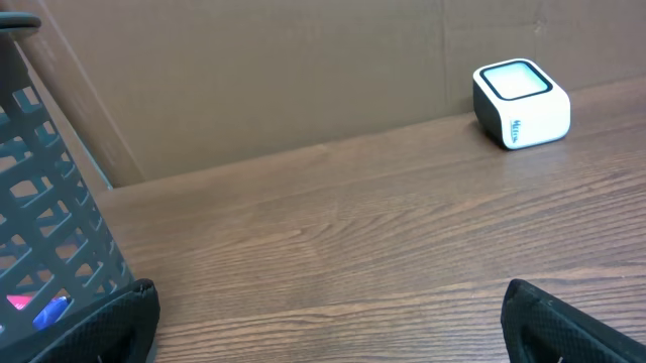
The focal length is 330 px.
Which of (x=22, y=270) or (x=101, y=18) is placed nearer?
(x=22, y=270)

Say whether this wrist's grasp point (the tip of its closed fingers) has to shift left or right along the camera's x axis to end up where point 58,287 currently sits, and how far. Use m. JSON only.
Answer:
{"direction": "left", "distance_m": 0.163}

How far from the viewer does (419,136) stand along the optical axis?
1.818 feet

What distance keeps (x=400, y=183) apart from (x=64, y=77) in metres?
0.656

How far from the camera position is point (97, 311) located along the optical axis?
7.1 cm

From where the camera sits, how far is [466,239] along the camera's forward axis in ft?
1.084

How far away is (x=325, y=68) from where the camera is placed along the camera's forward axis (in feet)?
1.899

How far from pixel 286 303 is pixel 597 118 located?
0.502 m

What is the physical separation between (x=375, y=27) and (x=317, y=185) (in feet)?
0.920

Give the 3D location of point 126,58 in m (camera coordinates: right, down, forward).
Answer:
(-0.362, -0.227, 0.594)

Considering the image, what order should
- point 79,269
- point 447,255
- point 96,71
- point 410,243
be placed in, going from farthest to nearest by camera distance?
point 96,71 > point 410,243 > point 447,255 > point 79,269

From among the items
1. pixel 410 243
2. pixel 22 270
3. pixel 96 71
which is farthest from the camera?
pixel 96 71

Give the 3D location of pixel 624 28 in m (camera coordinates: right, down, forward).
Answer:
(0.480, -0.247, 0.521)

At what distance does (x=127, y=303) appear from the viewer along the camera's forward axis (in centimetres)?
8.0

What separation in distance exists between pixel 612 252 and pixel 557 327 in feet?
0.944

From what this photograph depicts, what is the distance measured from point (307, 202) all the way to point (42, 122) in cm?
30.4

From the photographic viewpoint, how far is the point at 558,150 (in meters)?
0.422

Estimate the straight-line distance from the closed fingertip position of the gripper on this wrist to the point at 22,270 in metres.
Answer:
0.187

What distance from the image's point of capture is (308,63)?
577mm

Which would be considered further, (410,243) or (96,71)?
(96,71)

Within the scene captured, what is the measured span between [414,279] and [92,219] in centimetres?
27.0

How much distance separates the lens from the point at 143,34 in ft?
1.872

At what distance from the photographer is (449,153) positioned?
18.98 inches

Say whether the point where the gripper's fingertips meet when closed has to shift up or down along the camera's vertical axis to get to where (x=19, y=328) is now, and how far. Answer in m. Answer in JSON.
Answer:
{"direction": "down", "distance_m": 0.041}

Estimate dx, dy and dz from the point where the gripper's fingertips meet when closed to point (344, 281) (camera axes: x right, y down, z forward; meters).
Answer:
(0.021, 0.064, 0.227)

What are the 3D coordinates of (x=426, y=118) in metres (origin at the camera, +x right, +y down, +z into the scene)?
(0.192, -0.121, 0.618)

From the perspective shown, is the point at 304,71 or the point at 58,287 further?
the point at 304,71
